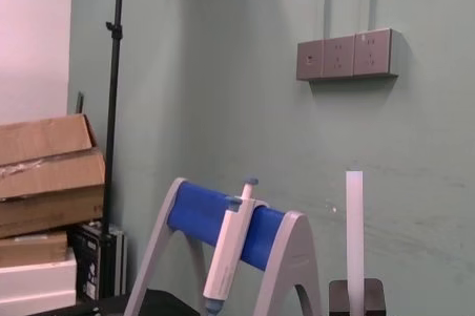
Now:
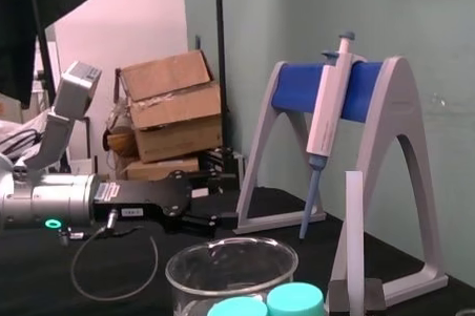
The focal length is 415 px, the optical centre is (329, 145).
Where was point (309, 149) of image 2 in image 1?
[207, 292]
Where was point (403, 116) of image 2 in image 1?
[300, 267]
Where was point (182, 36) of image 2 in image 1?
[62, 90]
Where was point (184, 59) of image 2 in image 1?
[63, 122]
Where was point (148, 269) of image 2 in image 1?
out of view
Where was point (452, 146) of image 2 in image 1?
[341, 251]
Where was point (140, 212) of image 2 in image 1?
out of view
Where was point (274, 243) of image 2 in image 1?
out of view
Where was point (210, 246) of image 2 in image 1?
out of view
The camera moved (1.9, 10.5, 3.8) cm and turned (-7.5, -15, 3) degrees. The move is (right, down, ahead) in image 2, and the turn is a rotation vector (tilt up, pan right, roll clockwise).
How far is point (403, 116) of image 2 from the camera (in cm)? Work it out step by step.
In image 1: (300, 267)
Lens distortion: small
Without the rotation = (300, 267) rotated by (7.5, 15, -3) degrees = (414, 210)
Disparity in y = 210 - 116 = 94 px
Pixels from centre = 210 - 145 = 65 px
Depth = (focal length * move down - pixels from centre * move ahead) / disparity = (415 * 10.5 - 65 * 3.8) / 94 = (4357.5 - 247) / 94 = 4110.5 / 94 = 43.7 cm
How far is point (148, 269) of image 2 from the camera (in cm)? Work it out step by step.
In image 1: out of view, so can't triangulate
Estimated depth ≈ 54.5 cm
